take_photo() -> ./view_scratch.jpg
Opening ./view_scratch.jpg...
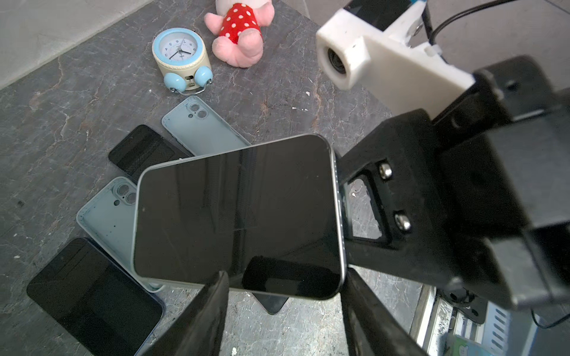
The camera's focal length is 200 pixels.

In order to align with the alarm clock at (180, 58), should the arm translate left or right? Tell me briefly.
The alarm clock at (180, 58) lies to the gripper's left.

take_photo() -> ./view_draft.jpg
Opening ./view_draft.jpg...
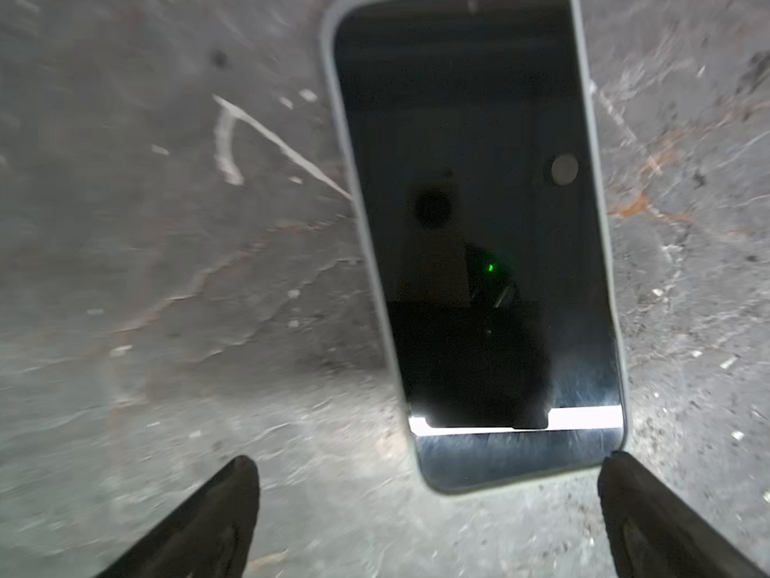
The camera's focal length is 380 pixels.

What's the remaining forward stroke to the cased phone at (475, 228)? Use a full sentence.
The fingertips would draw even with the cased phone at (475, 228) after a forward move of 2.2 inches.

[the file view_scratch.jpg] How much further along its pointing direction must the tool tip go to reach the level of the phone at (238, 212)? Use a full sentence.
Projected onto the approach axis, the distance from the fingertips to the phone at (238, 212) comes to 0.9 inches.

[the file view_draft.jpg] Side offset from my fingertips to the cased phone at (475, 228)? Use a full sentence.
Lining my fingers up with the cased phone at (475, 228) takes a sideways move of 0.6 inches to the right.

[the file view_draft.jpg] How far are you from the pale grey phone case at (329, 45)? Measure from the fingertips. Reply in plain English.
Distance from the fingertips to the pale grey phone case at (329, 45): 4.8 inches.

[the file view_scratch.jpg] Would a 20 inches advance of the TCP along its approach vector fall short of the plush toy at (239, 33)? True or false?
False.

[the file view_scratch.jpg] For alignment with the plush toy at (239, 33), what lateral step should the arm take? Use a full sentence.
The arm's lateral step to align the jaws with the plush toy at (239, 33) is 2.9 inches to the left.

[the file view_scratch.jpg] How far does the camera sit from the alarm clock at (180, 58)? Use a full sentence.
The photo places the alarm clock at (180, 58) at a depth of 12.8 inches.

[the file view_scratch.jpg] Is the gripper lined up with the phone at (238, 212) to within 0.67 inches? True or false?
False.

